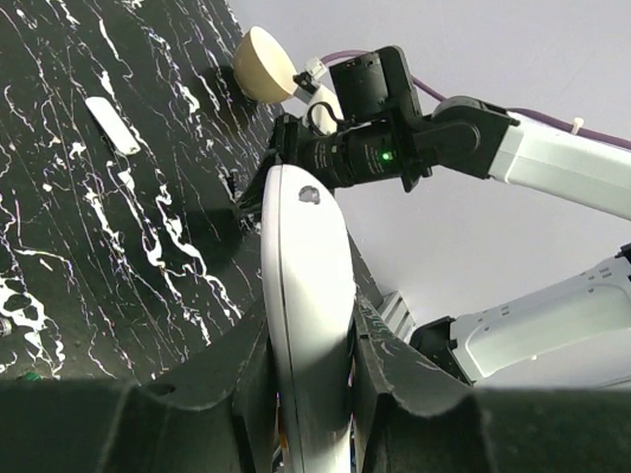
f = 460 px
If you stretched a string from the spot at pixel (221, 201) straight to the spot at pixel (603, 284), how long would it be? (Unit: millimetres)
405 millimetres.
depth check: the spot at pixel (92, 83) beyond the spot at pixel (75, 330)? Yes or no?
Yes.
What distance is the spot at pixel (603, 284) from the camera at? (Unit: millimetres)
437 millimetres.
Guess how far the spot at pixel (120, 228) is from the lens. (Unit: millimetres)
389 millimetres.
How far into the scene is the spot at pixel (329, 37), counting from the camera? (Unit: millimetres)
816 millimetres.
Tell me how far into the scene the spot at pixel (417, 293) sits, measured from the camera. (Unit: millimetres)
866 millimetres.
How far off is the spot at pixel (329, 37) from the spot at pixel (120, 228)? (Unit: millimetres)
581 millimetres.
